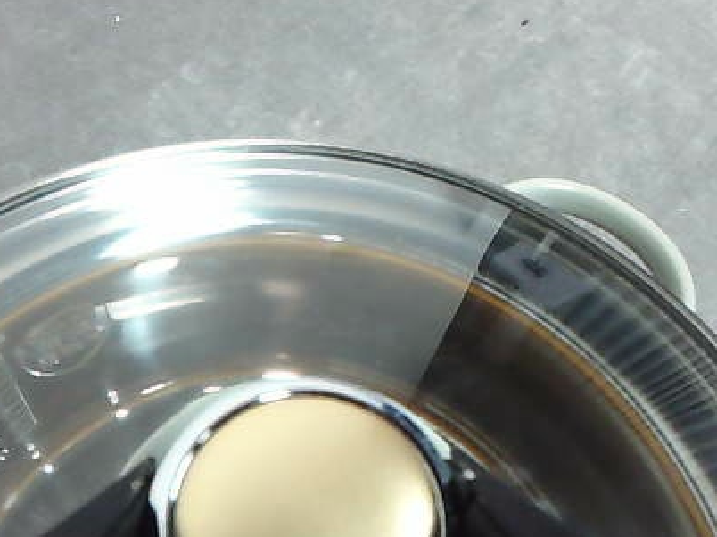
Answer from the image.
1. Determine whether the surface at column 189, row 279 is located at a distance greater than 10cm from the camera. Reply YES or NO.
YES
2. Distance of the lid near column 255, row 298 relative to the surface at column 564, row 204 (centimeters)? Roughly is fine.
about 10cm
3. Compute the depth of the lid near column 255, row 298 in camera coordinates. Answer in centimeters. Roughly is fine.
about 22cm
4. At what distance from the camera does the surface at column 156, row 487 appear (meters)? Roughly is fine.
about 0.12m
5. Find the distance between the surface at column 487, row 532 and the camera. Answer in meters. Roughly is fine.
about 0.10m
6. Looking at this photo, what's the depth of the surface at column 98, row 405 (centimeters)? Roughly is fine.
about 21cm
